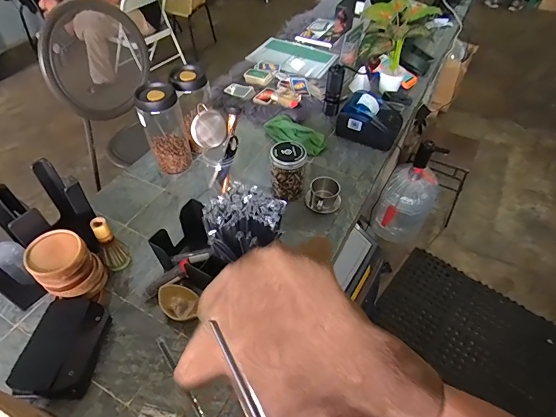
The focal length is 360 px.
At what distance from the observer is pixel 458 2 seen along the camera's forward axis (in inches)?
74.59

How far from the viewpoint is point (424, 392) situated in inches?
13.70

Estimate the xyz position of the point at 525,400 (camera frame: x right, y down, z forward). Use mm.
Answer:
(1103, 856, 1570)

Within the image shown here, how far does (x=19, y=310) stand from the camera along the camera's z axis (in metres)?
0.729

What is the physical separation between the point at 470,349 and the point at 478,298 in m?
0.335

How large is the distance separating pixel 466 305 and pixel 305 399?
1.839 m

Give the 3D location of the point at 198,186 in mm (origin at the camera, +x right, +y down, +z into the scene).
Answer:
(-226, -62, 1002)

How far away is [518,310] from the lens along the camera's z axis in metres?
1.914

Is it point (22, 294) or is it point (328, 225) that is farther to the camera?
point (328, 225)

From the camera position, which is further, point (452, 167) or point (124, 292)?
point (452, 167)

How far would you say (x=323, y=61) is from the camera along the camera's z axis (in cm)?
150.6

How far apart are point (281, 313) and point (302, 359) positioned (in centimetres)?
5.4

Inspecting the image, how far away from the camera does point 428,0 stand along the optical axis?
1.813 m

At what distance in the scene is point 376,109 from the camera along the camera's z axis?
1.096 metres

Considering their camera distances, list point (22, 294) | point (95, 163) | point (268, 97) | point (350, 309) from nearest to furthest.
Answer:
point (350, 309) → point (22, 294) → point (268, 97) → point (95, 163)

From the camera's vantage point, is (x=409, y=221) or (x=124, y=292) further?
(x=409, y=221)

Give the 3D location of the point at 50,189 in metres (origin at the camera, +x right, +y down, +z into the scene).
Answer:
(-0.502, -0.041, 0.780)

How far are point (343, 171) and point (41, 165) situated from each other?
29.75 inches

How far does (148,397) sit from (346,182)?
71.8cm

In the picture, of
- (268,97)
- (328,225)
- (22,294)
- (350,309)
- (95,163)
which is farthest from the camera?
(95,163)

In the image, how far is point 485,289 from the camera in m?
1.999

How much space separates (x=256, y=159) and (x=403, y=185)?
103.0 cm

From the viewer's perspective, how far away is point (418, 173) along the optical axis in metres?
1.829
